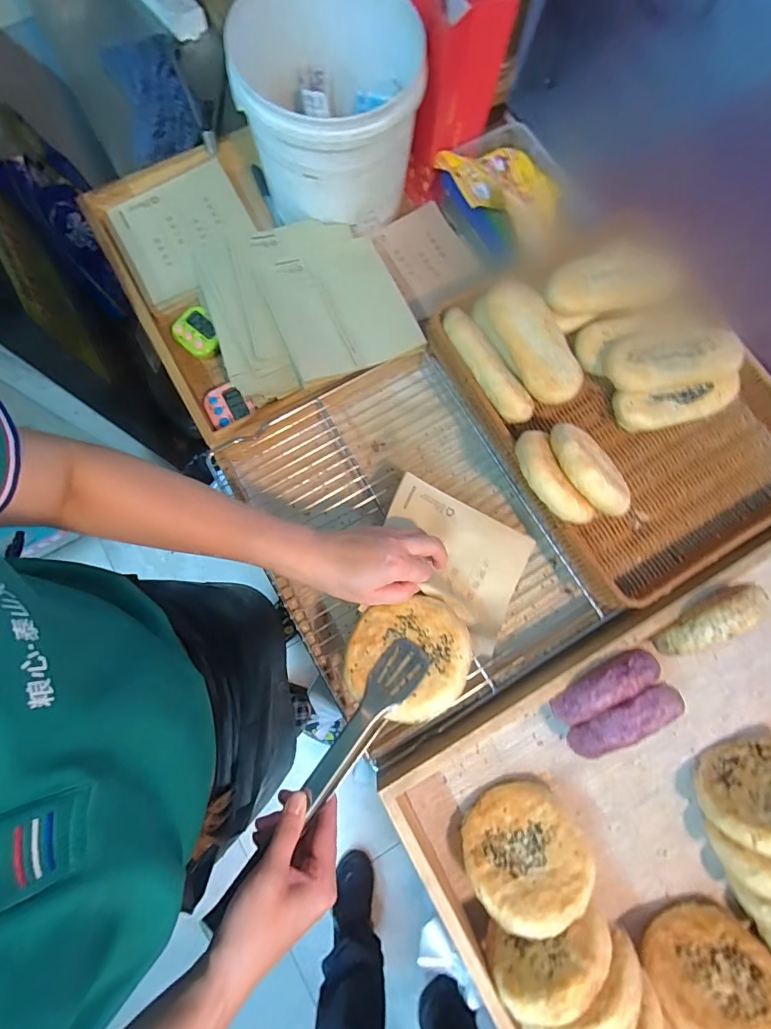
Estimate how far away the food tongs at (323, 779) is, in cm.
38.2
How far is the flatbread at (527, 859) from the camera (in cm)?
44.0
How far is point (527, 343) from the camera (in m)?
0.479
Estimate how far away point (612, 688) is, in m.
0.414
